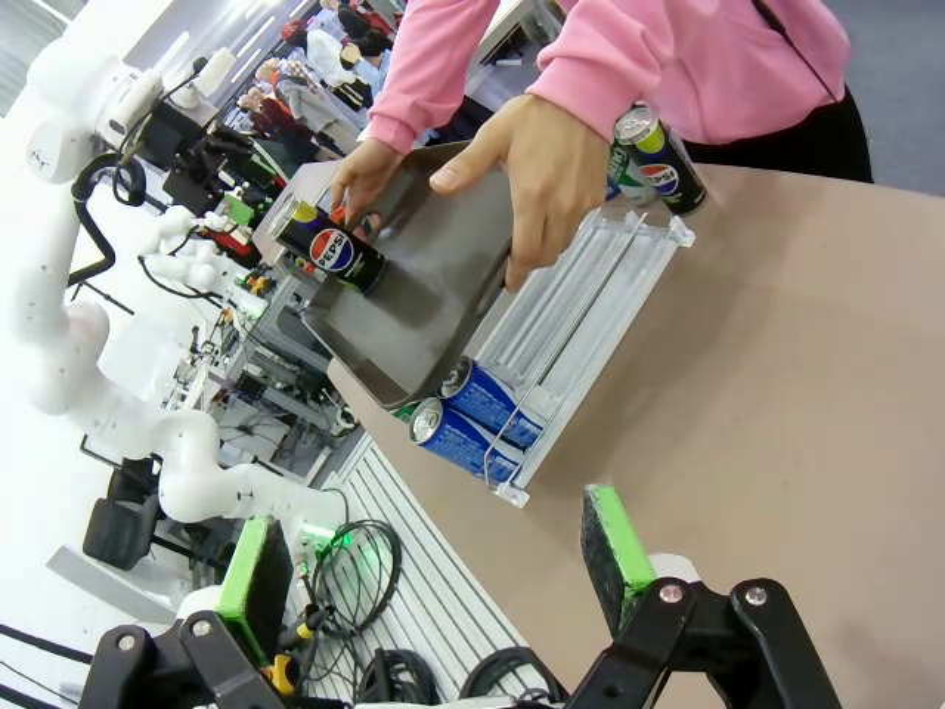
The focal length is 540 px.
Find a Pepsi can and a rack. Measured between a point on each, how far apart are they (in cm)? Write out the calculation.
Pepsi can: at (470, 390), depth ~ 53.5 cm
Rack: at (555, 338), depth ~ 67.4 cm
Gap in the image plane ~ 12.3 cm
Depth gap = 67.4 - 53.5 = 13.9 cm
Distance = sqrt(gap in the image plane**2 + depth gap**2) = sqrt(12.3**2 + 13.9**2) = 18.6 cm
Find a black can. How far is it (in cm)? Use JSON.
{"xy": [668, 169], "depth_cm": 56.7}
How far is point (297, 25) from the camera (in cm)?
375.7
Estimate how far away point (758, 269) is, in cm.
50.7
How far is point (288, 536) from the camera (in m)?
0.997
